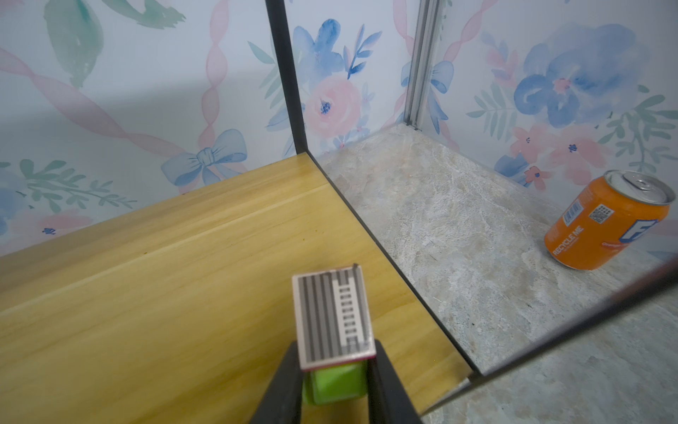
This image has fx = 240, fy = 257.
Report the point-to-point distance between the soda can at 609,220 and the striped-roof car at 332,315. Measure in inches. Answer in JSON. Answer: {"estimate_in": 14.0}
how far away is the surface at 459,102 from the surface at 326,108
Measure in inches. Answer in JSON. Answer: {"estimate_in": 12.0}
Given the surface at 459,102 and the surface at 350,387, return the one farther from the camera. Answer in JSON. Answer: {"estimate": "surface at 459,102"}
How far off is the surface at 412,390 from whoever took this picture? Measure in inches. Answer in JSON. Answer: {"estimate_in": 4.1}
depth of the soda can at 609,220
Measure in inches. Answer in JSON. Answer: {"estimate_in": 10.3}
